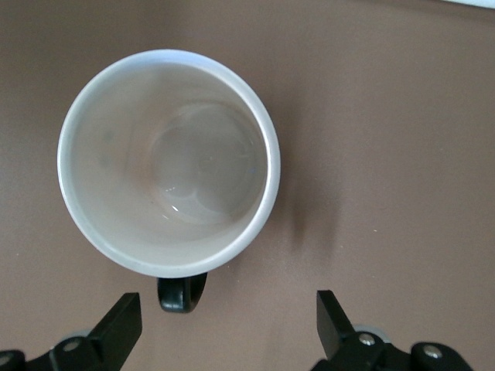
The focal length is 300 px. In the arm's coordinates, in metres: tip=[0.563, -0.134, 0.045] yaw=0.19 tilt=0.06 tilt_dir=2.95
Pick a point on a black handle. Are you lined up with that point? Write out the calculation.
Black handle: at (181, 293)
Going straight down, the gripper lands at: (237, 266)
Offset right in the image ≈ -0.019 m
Offset up in the image ≈ 0.013 m (measured in the arm's xy plane; from this camera angle, the point appears below the landing spot)
Image right, in the arm's axes = (cos(yaw), sin(yaw)) = (cos(0.19), sin(0.19)) = (0.982, 0.189)
Image up, in the arm's axes = (-sin(yaw), cos(yaw)) = (-0.189, 0.982)
Move = offset right × image right + offset up × image up = -0.019 × (0.982, 0.189) + 0.013 × (-0.189, 0.982) = (-0.021, 0.009) m
Goal = tip + move = (0.563, -0.134) + (-0.021, 0.009) = (0.542, -0.125) m
Length of the move = √((-0.021)² + 0.009²) = 0.023 m
Lined up (within 0.02 m)? 0.023 ≥ 0.02, so no
